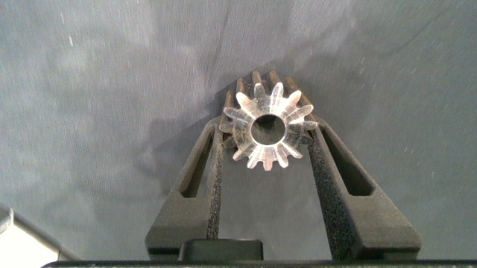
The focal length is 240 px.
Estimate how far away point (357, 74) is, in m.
0.118
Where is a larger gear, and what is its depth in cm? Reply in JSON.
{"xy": [273, 106], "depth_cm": 10.3}
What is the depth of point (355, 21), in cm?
10.8
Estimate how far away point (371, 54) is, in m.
0.114
